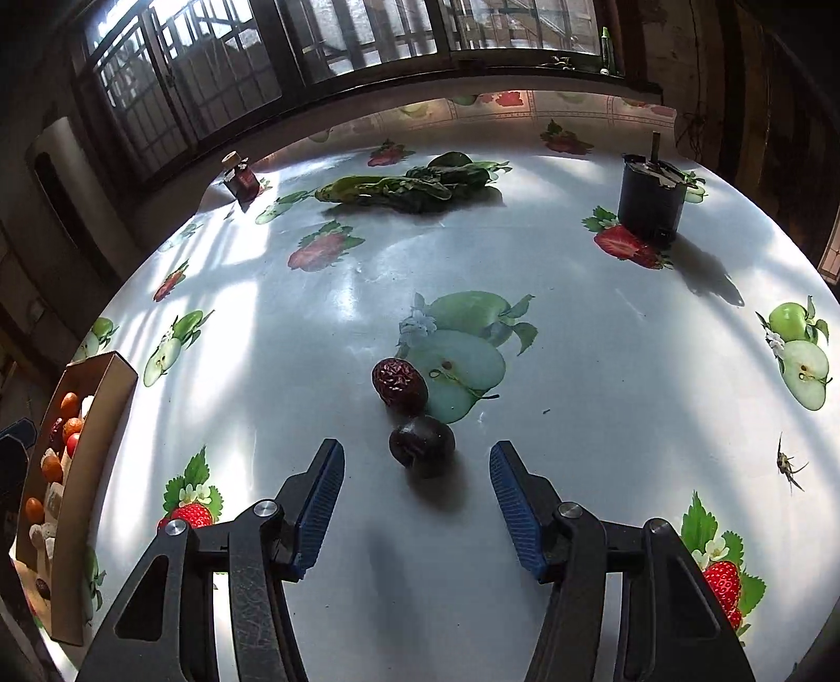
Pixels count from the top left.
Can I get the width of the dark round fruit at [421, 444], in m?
0.025 m.
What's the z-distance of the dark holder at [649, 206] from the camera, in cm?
17.8 cm.
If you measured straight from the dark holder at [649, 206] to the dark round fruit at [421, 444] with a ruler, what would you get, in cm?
24.0 cm.
